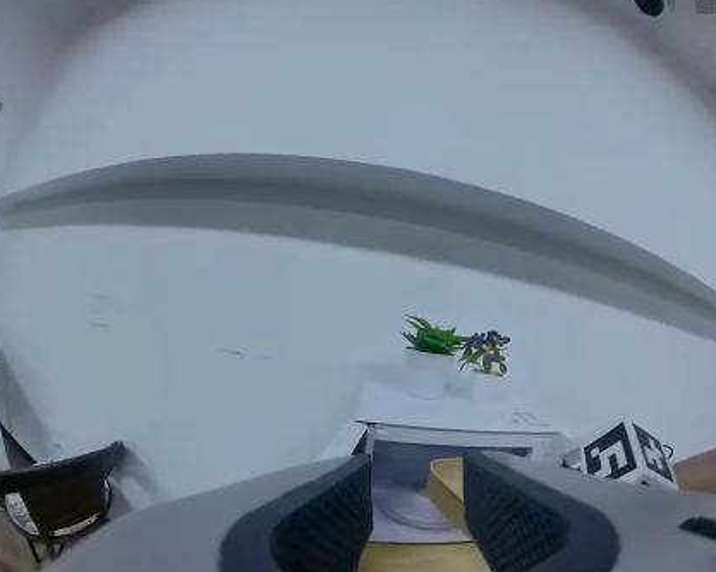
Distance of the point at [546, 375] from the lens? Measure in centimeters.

approx. 61 cm

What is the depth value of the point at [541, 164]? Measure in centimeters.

approx. 55 cm

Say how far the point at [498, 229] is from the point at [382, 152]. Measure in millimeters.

approx. 398 mm

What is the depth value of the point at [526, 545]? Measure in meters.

approx. 0.04 m

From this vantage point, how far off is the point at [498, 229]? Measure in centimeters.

approx. 69 cm

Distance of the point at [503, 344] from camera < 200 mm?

no

